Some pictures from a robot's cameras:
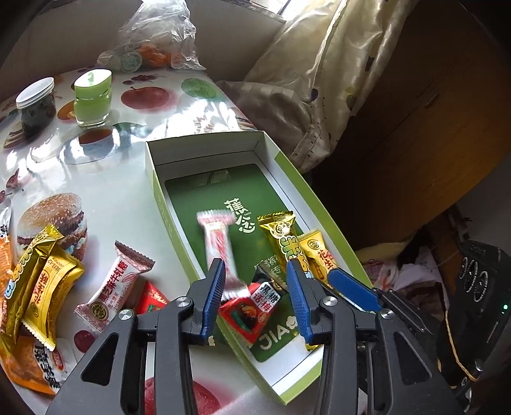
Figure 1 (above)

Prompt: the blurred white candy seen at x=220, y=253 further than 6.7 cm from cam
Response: yes

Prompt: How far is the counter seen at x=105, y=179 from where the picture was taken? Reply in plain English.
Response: The counter seen at x=105, y=179 is at a depth of 15.2 cm.

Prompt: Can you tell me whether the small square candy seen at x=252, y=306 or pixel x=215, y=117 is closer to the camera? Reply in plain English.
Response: Of the small square candy seen at x=252, y=306 and pixel x=215, y=117, the one in front from the camera's view is the small square candy seen at x=252, y=306.

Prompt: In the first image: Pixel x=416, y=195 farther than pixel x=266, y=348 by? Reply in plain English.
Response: The distance from the camera to pixel x=416, y=195 exceeds that to pixel x=266, y=348 by 46.2 cm.

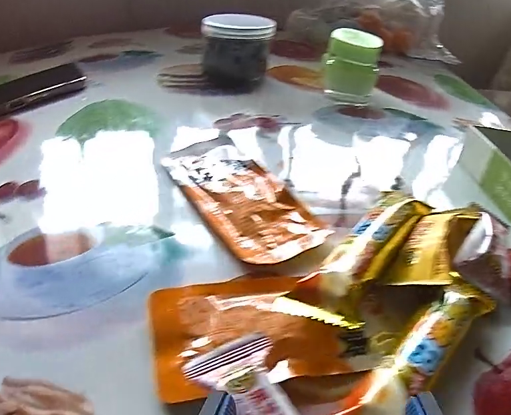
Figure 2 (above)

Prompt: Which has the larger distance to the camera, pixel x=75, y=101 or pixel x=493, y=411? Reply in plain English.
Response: For pixel x=75, y=101 versus pixel x=493, y=411, the deeper object is pixel x=75, y=101.

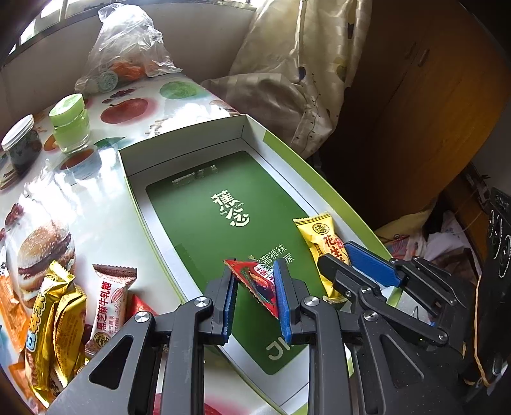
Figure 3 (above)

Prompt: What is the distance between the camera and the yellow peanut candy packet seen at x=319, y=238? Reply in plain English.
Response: The camera sees the yellow peanut candy packet seen at x=319, y=238 at a depth of 15.2 cm.

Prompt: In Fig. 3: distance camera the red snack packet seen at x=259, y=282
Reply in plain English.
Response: The red snack packet seen at x=259, y=282 is at a depth of 10.2 cm.

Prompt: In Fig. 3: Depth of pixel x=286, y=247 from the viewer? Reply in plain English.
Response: Looking through the camera, pixel x=286, y=247 is about 16.1 cm away.

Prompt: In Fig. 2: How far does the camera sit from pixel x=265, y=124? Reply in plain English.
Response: As far as I can tell, pixel x=265, y=124 is 32.6 cm from the camera.

